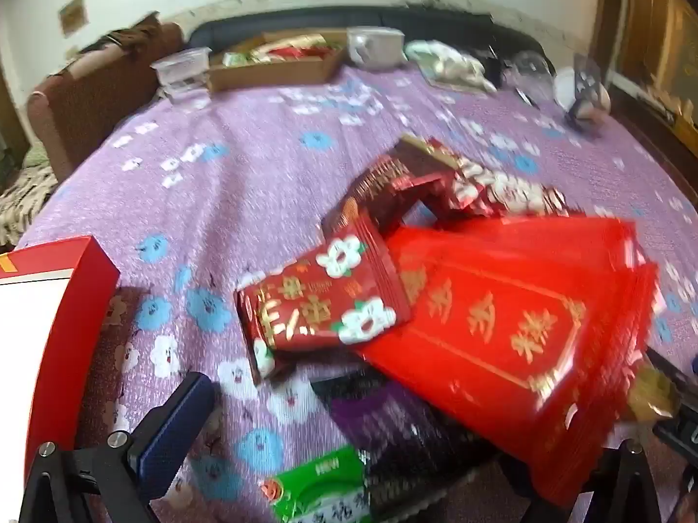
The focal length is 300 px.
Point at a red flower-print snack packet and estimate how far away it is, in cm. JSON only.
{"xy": [342, 294], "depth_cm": 10.1}
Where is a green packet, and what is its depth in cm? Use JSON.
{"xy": [318, 500], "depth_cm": 7.5}
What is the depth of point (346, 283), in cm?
10.3
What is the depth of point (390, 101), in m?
0.270
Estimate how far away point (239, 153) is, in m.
0.206
